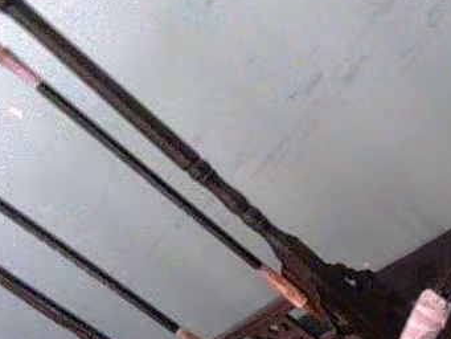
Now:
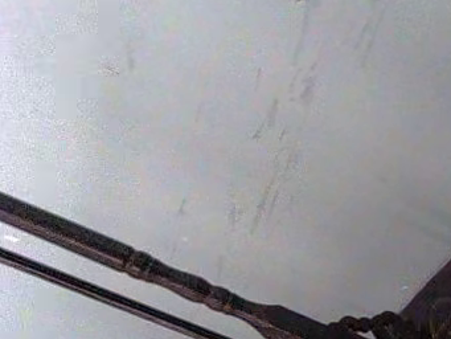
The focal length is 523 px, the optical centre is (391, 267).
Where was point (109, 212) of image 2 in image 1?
hidden
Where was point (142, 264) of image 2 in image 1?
[204, 169]
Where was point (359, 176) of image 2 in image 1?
[364, 158]
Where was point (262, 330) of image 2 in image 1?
[278, 252]
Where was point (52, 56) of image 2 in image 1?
out of view
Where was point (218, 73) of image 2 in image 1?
[281, 35]
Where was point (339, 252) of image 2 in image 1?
[321, 216]
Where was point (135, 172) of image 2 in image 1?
[168, 91]
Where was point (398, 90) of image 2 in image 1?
[423, 100]
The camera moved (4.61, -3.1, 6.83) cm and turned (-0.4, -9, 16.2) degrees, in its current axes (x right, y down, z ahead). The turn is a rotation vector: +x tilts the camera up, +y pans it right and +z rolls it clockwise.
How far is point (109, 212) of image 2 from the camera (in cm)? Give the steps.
In image 1: hidden, so can't triangulate
Estimated depth ≈ 45.5 cm
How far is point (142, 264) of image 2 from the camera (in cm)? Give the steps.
In image 1: (204, 169)
Lens distortion: small
Without the rotation = (204, 169) rotated by (0.4, 9, -16.2) degrees = (272, 212)
Parallax in x = 272 − 142 = 130 px
Pixels from centre = 272 − 391 = -119 px
Depth = (focal length × move right − pixels from centre × move ahead) ÷ parallax = (523 × 4.61 − (-119) × 6.83) ÷ 130 = (2411.03 − (-812.77)) ÷ 130 = 3223.8 ÷ 130 = 24.8 cm
